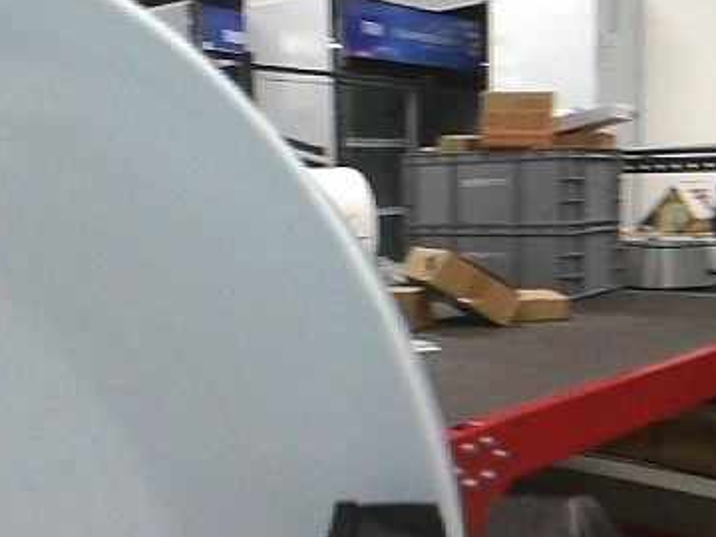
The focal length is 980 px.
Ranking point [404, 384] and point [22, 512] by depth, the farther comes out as point [22, 512].
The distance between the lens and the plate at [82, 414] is 0.156 m.
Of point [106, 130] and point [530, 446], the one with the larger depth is point [530, 446].
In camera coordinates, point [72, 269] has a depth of 0.154 m.
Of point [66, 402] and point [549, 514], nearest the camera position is point [549, 514].
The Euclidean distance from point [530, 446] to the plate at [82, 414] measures 1.018 m.
